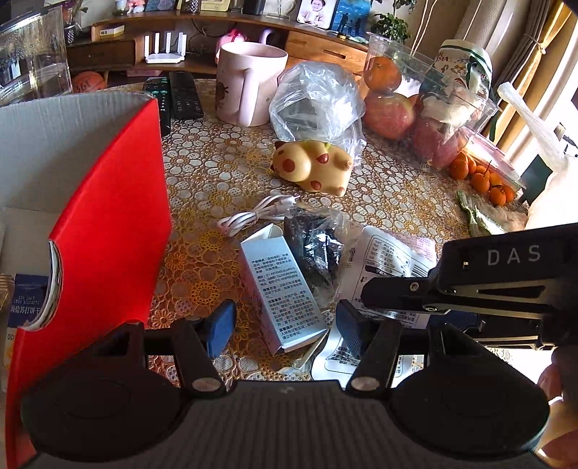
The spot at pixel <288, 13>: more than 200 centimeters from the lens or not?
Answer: No.
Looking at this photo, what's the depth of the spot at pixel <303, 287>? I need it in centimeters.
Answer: 16.2 centimeters.
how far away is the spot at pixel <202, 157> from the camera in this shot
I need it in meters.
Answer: 0.262 meters.
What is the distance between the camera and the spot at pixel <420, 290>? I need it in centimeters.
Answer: 11.6 centimeters.
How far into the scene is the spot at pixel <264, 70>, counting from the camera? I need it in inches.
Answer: 10.0 inches.
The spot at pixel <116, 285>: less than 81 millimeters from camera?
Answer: No.
